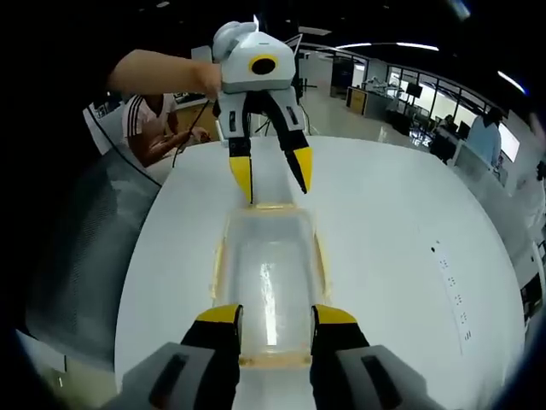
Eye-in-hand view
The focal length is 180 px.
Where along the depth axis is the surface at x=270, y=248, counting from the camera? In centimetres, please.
27.5 cm

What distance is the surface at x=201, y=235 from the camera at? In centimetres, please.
29.1 cm

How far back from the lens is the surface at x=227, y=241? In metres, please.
0.284 m

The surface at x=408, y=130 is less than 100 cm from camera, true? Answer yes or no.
No

